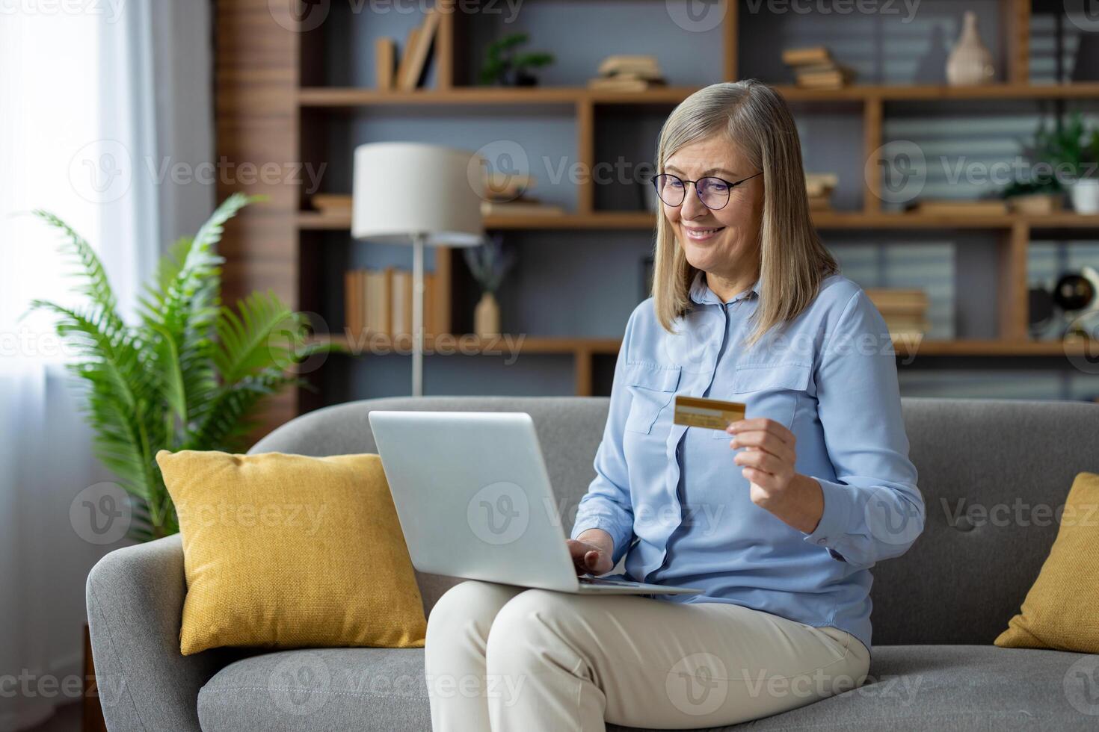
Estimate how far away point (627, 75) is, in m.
3.793
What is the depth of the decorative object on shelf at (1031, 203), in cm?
370.9
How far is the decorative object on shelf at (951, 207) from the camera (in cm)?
372.5
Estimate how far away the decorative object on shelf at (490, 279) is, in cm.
398.0
